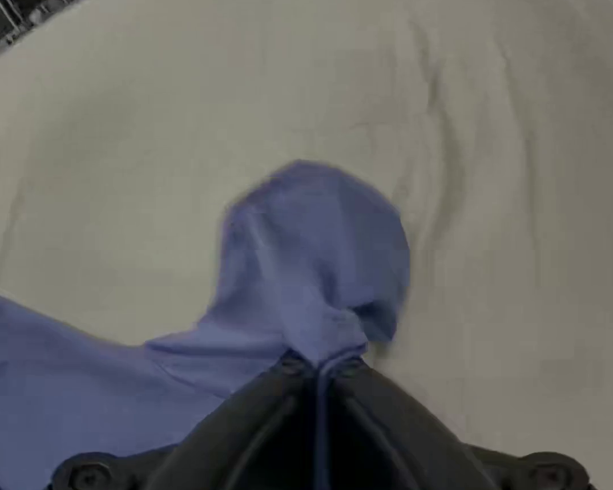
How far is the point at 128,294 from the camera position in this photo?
0.710ft

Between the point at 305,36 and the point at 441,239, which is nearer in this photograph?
the point at 441,239

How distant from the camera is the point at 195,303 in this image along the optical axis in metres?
0.20

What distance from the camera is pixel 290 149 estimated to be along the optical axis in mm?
236

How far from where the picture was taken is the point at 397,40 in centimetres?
26.6

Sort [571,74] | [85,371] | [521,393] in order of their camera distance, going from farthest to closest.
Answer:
[571,74] → [85,371] → [521,393]

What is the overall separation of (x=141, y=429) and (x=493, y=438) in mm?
200

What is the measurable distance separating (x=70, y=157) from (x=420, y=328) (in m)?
0.38

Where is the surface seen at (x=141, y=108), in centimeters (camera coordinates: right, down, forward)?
(-17.8, -14.2, 29.8)

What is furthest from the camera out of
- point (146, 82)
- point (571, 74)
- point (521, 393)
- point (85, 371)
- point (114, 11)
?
point (114, 11)

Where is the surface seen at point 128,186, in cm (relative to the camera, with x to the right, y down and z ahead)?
(-15.8, -4.8, 25.7)

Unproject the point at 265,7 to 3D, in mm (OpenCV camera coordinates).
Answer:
(-56, -301, 337)

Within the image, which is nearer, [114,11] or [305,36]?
[305,36]

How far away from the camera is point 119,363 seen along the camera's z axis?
0.18 meters

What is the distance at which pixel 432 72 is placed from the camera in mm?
241

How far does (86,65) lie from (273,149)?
421 mm

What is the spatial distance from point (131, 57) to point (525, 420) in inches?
21.77

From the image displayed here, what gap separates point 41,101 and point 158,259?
442 mm

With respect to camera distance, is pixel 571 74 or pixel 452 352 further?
pixel 571 74

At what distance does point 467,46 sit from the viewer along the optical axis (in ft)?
0.81

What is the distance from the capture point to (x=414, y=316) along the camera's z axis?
17.6 cm

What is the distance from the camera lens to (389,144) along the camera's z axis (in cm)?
22.1

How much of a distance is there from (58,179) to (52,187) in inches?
0.42
